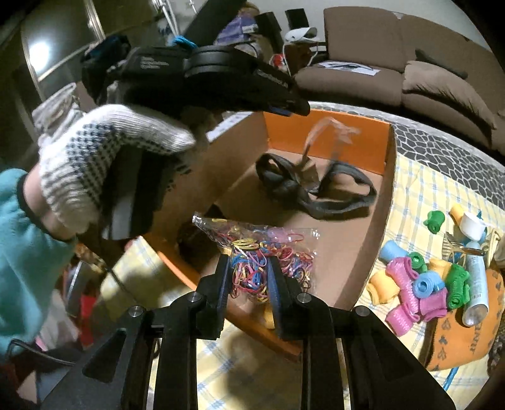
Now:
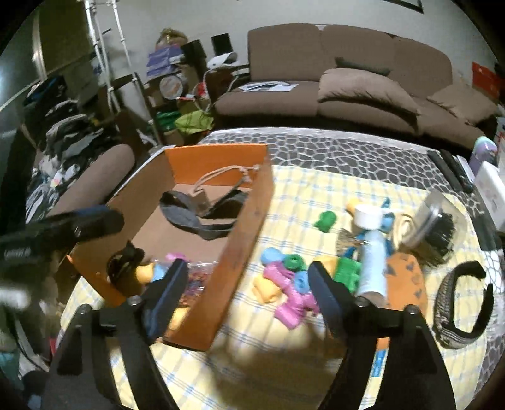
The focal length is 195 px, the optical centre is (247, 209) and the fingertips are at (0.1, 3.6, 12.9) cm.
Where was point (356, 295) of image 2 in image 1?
[469, 307]
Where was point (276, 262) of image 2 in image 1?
[404, 259]
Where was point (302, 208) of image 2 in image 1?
[413, 201]
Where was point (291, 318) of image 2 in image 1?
[404, 323]
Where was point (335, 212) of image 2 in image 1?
[444, 214]
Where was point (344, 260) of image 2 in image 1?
[458, 268]
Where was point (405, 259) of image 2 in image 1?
[495, 277]
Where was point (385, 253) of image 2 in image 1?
[484, 267]
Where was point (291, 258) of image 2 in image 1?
[413, 256]
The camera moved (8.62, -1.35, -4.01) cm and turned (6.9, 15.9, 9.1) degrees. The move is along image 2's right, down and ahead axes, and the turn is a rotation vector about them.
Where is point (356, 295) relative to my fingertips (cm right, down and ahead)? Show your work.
In image 1: (469, 307)
Lens distortion: too large to triangulate
Depth ~ 14.8 cm
Right of the camera ~ 10.2 cm
Down from the camera ~ 8.0 cm
Offset = (right, down, depth) - fingertips = (10.2, 8.0, 14.8) - (0.1, 3.6, 12.9) = (10.1, 4.4, 1.9) cm
Would closing now pinch that exact spot? no
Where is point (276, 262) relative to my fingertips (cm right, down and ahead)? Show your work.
In image 1: (404, 259)
Lens distortion: too large to triangulate
Depth ~ 21.1 cm
Right of the camera ~ 3.2 cm
Down from the camera ~ 6.0 cm
Offset = (right, down, depth) - fingertips = (3.2, 6.0, 21.1) - (0.1, 3.6, 12.9) = (3.1, 2.4, 8.2) cm
Would closing now pinch that exact spot? no
